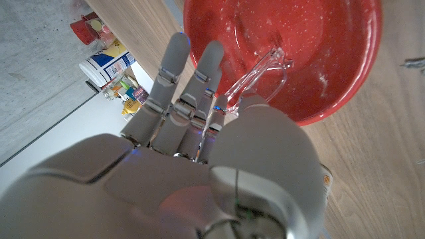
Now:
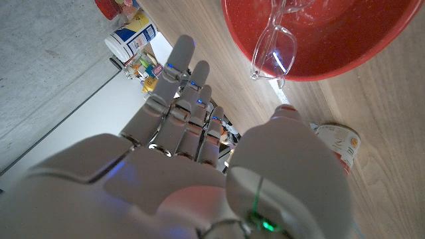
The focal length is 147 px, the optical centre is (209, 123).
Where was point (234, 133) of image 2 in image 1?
hidden
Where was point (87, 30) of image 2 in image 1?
[62, 53]
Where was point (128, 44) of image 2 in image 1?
[105, 69]
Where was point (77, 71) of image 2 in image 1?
[48, 93]
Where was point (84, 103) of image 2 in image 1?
[56, 124]
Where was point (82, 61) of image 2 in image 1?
[54, 83]
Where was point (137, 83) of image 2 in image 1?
[118, 104]
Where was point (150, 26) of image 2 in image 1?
[129, 52]
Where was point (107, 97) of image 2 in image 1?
[84, 118]
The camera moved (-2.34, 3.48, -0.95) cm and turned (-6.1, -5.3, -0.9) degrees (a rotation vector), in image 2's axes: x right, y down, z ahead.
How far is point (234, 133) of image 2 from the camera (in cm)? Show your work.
Match in image 1: hidden, so can't triangulate
Estimated depth ≈ 74.1 cm
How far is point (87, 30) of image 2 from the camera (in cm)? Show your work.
Match in image 1: (62, 53)
Lens distortion: small, but non-square pixels can throw off triangulation
Estimated depth ≈ 76.8 cm
